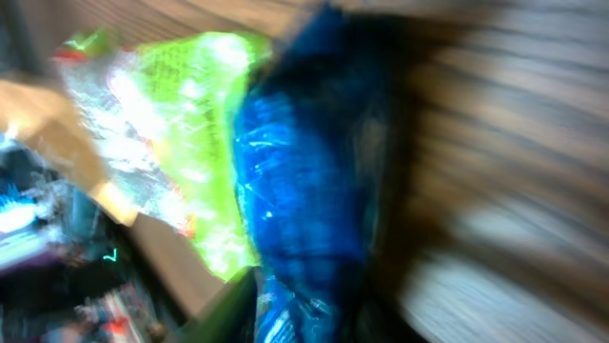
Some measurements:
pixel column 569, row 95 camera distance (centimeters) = 6.1
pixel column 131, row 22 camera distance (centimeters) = 19.8
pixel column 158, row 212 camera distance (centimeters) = 21.4
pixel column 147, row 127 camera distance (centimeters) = 16.6
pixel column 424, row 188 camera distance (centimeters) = 9.1
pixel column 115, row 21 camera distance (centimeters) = 21.7
